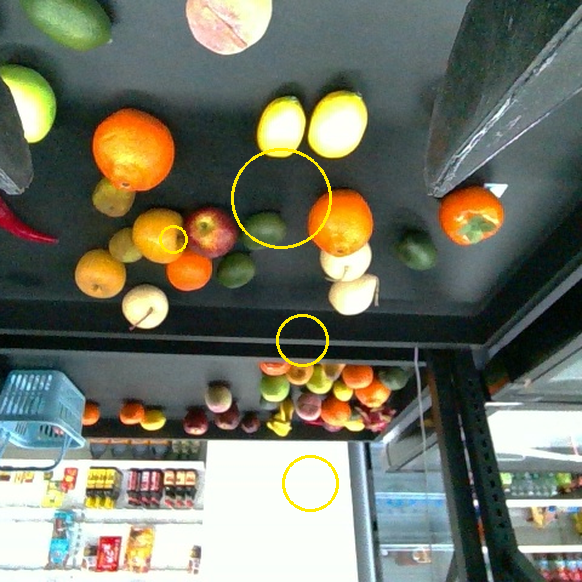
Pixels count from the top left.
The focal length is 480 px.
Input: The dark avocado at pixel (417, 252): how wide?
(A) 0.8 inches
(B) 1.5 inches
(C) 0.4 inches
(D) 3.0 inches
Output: D
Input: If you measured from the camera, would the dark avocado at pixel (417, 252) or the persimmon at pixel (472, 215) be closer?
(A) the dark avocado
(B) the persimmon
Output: B
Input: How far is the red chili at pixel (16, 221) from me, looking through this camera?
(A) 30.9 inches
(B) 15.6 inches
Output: A
